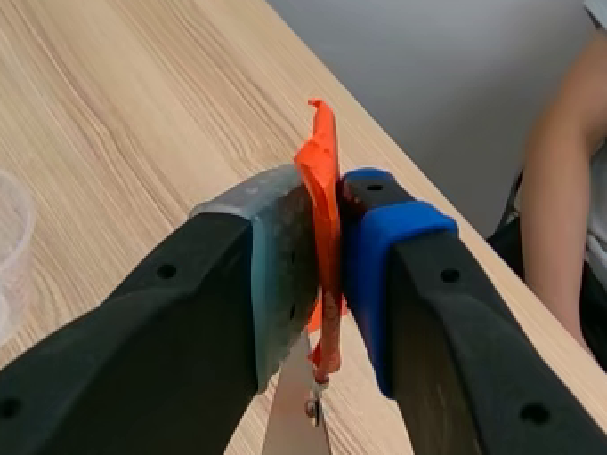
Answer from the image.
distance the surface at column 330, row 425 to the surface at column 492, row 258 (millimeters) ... 203
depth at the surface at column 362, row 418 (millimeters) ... 454
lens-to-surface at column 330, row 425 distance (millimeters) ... 448
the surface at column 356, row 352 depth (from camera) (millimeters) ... 480
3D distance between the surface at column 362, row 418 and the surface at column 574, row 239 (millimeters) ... 399
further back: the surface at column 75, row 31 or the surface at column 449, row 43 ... surface at column 449, row 43
